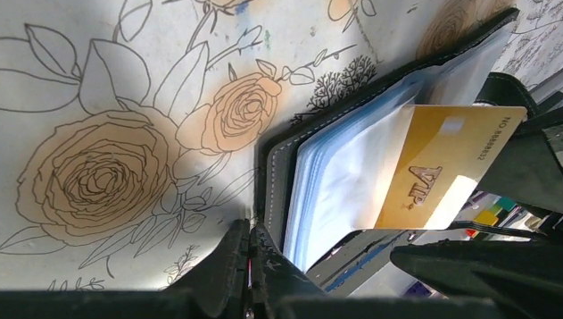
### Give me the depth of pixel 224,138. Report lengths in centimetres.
Estimated at 11.1 centimetres.

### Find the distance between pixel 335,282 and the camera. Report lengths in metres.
Estimated at 0.301 metres.

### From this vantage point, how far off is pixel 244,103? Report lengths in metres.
I'd estimate 0.108 metres.

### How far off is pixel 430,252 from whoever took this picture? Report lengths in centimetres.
Maybe 15.6 centimetres.

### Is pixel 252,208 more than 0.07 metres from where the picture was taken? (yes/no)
yes

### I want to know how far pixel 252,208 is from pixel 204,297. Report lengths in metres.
~0.073 metres

